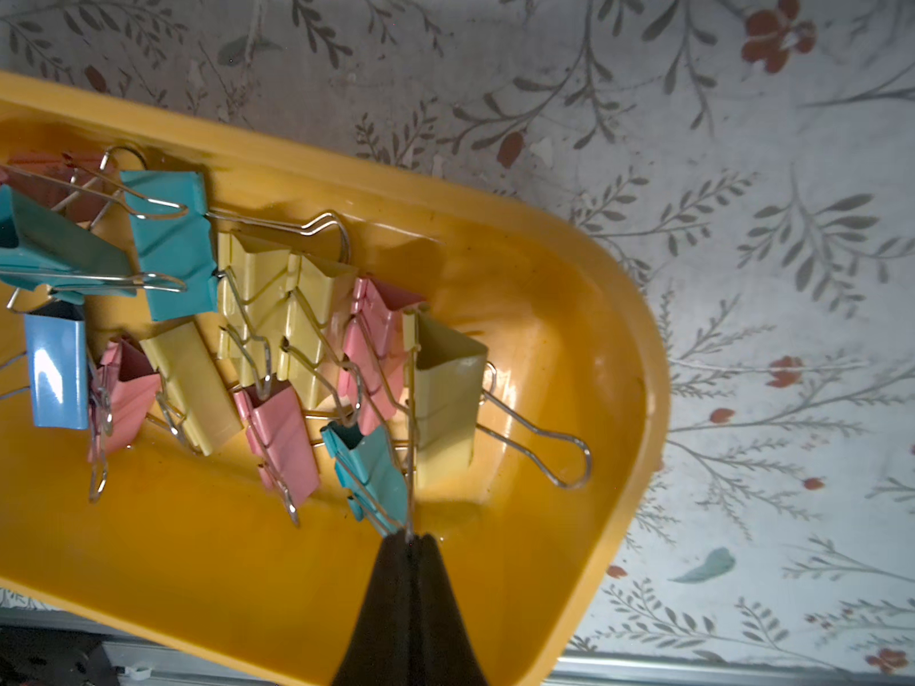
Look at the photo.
Input: A bar sliding in from the right side of the image would reach which one last, the yellow clip near (176, 351) or the teal binder clip near (367, 473)?
Output: the yellow clip
Input: Counting sideways only, which of the yellow clip near (176, 351) or the teal binder clip near (367, 473) sits farther from the right side of the frame?
Output: the yellow clip
